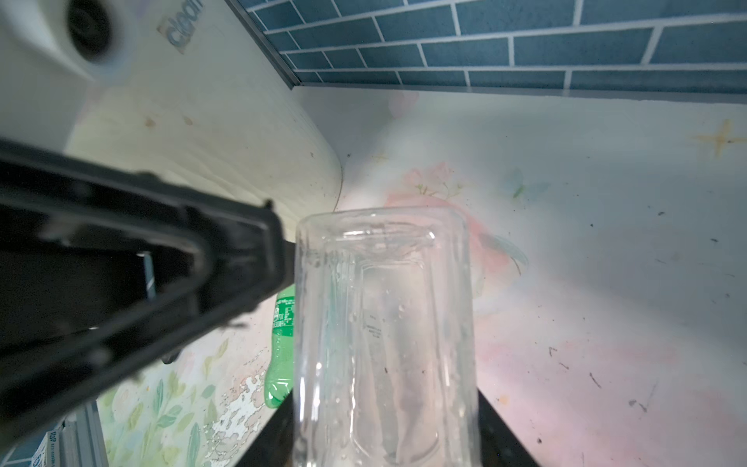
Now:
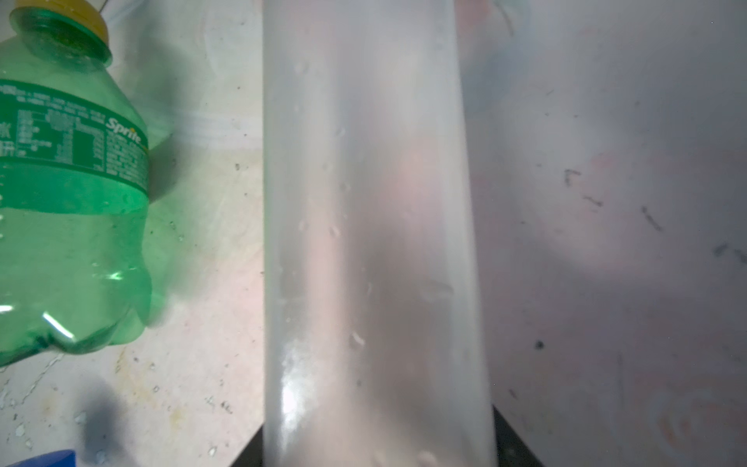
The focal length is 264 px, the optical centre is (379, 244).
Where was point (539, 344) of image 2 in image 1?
[539, 440]
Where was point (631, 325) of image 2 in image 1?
[587, 436]
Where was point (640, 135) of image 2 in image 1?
[586, 334]
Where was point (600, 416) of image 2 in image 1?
out of view
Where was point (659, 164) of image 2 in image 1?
[596, 351]
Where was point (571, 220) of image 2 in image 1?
[553, 374]
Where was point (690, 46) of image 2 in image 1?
[608, 292]
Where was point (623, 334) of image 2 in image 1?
[583, 441]
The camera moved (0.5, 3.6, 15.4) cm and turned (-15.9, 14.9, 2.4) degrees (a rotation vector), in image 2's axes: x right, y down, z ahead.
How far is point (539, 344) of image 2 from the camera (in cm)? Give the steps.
In image 1: (539, 440)
Lens distortion: small, but non-square pixels can throw off triangulation
Depth ≈ 10.1 cm
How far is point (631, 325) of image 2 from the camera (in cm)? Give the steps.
In image 1: (587, 436)
Lens distortion: small, but non-square pixels can throw off triangulation
Depth ≈ 9.5 cm
